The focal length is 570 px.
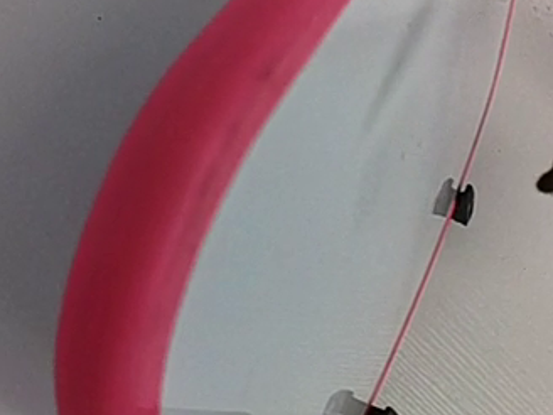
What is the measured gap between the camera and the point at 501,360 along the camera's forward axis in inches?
14.05

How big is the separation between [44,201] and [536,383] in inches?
13.28

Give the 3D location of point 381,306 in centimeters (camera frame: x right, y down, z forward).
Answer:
(6.2, 5.8, 33.3)

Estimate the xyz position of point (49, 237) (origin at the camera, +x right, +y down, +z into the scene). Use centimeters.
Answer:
(-12.0, 1.6, 28.7)

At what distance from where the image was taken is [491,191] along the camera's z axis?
0.409 metres

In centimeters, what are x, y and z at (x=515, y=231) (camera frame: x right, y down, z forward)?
(17.7, 1.9, 40.2)

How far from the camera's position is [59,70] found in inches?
12.76

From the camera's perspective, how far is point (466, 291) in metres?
0.367

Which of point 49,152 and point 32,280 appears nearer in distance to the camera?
point 32,280

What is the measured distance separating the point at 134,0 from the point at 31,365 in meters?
0.243

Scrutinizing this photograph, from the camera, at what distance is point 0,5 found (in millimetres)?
326

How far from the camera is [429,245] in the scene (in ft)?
1.205

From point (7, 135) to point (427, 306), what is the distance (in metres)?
0.273

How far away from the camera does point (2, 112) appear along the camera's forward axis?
0.991 feet

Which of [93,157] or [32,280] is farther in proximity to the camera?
[93,157]

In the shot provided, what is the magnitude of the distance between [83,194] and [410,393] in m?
0.221

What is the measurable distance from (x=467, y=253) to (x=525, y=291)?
0.056m

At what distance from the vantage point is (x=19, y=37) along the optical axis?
32.3cm

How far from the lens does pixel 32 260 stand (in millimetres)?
279

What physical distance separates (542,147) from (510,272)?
13.0 cm
